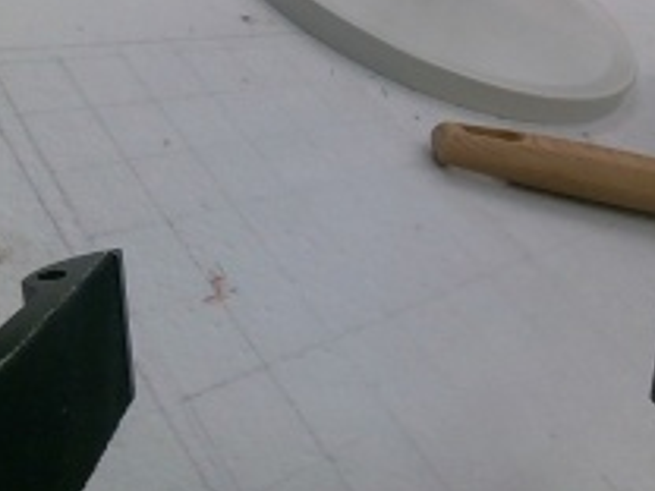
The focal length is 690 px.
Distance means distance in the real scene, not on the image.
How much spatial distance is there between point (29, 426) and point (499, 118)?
23.4 cm

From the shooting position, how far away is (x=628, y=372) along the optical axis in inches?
7.46

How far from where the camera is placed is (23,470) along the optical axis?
2.74 inches

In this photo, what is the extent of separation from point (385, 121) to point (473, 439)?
12.6cm

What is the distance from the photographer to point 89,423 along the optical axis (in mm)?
86

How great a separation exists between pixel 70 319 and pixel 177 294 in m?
0.08

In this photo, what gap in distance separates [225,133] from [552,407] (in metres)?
0.12

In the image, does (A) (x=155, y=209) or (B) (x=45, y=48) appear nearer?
(A) (x=155, y=209)

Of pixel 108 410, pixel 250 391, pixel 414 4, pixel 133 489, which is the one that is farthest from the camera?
pixel 414 4

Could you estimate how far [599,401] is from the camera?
17.8 cm

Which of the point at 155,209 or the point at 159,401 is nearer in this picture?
the point at 159,401

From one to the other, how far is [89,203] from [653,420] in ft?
0.51

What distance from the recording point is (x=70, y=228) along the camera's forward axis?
161 millimetres

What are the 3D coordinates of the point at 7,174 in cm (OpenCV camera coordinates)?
(-7.8, -1.7, 16.7)

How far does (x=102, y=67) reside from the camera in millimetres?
211

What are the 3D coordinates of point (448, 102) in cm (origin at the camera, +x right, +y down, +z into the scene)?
(4.7, -5.6, 26.8)

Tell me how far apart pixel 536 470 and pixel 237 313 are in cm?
7.8

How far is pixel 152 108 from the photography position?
204mm

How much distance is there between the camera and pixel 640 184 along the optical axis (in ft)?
0.79

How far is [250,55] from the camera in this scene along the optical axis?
0.25m

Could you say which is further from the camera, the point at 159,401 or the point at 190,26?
the point at 190,26

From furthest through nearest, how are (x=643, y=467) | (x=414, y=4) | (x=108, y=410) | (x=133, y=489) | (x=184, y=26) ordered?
(x=414, y=4)
(x=184, y=26)
(x=643, y=467)
(x=133, y=489)
(x=108, y=410)

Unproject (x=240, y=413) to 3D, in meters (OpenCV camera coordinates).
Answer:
(-0.018, 0.035, 0.141)
